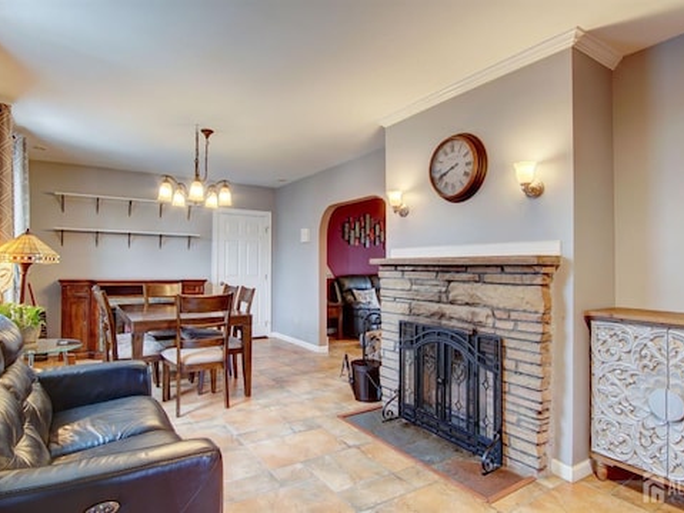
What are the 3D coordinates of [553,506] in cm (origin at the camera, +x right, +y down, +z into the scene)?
(107, 127, 217)

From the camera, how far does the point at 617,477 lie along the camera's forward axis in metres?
2.43

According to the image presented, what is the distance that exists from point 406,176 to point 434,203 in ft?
1.37

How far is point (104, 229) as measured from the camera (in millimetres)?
5639

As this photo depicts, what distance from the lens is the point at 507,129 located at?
2.75m

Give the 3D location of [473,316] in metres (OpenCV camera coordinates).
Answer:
(0.85, 0.39, 2.77)

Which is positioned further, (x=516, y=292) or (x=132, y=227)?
(x=132, y=227)

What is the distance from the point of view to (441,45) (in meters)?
2.52

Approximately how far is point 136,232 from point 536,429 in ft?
17.6

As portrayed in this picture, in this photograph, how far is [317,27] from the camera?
2.33m

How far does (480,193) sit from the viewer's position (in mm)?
2917

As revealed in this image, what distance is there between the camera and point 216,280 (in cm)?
644

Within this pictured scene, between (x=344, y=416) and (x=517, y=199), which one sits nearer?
(x=517, y=199)

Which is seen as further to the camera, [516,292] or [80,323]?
[80,323]

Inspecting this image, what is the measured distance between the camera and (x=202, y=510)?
1.32 metres

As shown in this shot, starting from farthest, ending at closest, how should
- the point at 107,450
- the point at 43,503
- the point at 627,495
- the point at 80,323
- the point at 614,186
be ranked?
1. the point at 80,323
2. the point at 614,186
3. the point at 627,495
4. the point at 107,450
5. the point at 43,503

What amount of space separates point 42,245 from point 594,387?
3951 millimetres

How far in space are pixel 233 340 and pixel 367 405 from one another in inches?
53.9

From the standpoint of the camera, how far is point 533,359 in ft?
8.05

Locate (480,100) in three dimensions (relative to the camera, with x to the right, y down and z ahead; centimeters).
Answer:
(95, -107, 293)

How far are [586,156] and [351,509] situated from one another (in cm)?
233

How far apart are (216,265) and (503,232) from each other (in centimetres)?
471

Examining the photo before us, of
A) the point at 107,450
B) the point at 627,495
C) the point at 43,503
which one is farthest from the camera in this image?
the point at 627,495
